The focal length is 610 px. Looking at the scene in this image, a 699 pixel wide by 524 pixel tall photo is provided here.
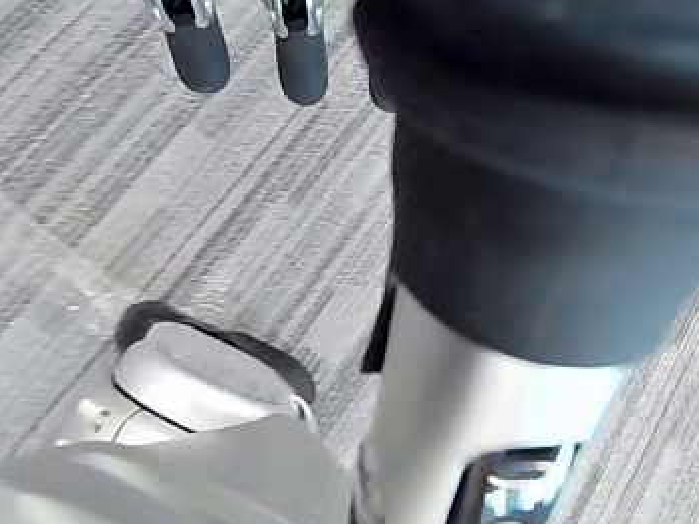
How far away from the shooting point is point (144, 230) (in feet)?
1.811

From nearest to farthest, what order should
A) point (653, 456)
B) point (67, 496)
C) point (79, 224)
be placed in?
point (67, 496) < point (79, 224) < point (653, 456)

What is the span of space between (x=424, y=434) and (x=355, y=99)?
56.1 cm

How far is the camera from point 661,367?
744 mm

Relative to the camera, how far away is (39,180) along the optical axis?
0.528m

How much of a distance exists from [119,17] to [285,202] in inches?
8.94

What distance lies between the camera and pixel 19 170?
52.4 centimetres

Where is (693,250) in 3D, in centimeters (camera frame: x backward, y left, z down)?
(-6.9, -3.9, -0.1)

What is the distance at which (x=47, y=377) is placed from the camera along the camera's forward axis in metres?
0.528

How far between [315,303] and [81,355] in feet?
0.688

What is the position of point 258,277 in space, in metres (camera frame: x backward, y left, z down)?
(-0.588, 0.086, 0.013)

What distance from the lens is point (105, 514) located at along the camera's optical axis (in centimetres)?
18.8

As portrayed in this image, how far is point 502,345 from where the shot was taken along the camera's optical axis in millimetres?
84

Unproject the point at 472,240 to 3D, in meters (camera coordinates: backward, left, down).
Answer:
(-0.074, -0.015, -0.003)

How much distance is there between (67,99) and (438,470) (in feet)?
1.759

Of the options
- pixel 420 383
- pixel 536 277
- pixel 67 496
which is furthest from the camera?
pixel 67 496

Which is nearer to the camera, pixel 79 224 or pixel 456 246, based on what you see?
pixel 456 246

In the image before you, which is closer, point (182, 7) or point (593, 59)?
point (593, 59)

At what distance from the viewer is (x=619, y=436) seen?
2.362 feet

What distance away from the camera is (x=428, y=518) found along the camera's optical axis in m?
0.111

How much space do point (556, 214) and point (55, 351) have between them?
1.777ft

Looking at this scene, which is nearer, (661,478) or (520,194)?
(520,194)

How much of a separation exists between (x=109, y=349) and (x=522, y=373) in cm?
51.7
